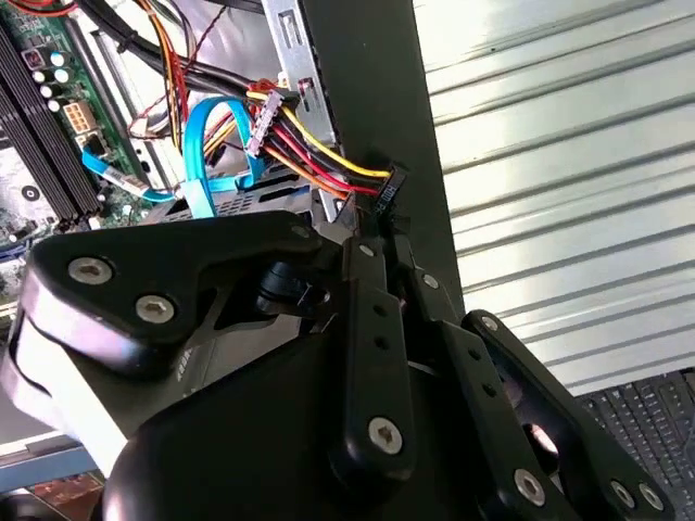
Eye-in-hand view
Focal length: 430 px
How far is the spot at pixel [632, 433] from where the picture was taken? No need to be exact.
About 62 centimetres.
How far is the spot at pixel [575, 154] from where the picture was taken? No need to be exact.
About 35 centimetres.
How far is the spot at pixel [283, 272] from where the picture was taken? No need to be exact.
About 11 centimetres.
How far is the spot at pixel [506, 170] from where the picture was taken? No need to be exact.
About 35 centimetres.
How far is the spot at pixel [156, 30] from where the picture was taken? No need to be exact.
About 24 centimetres.
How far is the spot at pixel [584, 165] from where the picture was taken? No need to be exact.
About 36 centimetres.
